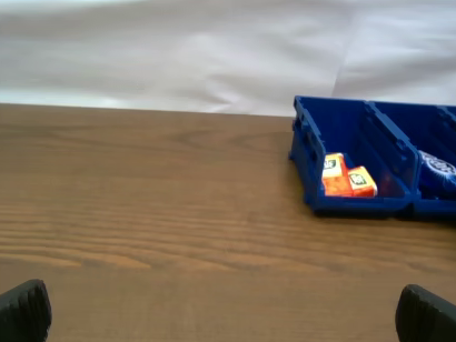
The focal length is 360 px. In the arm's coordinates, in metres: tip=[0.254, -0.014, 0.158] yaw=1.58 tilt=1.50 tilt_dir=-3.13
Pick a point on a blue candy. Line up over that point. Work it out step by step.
Blue candy: pixel (444, 171)
Where the gripper would land: below the image
Offset right in the image ≈ 0.241 m
Offset up in the image ≈ 0.291 m
Image right, in the arm's axes = (cos(yaw), sin(yaw)) = (cos(1.58), sin(1.58)) = (-0.009, 1.000)
Image up, in the arm's axes = (-sin(yaw), cos(yaw)) = (-1.000, -0.009)
Move = offset right · image right + offset up · image up = 0.241 · (-0.009, 1.000) + 0.291 · (-1.000, -0.009) = (-0.293, 0.238) m
Goal = tip + move = (0.254, -0.014) + (-0.293, 0.238) = (-0.039, 0.224) m
Distance to move = √((-0.293)² + 0.238²) = 0.377 m
Lined up before moving (within 0.02 m)? 0.377 ≥ 0.02, so no
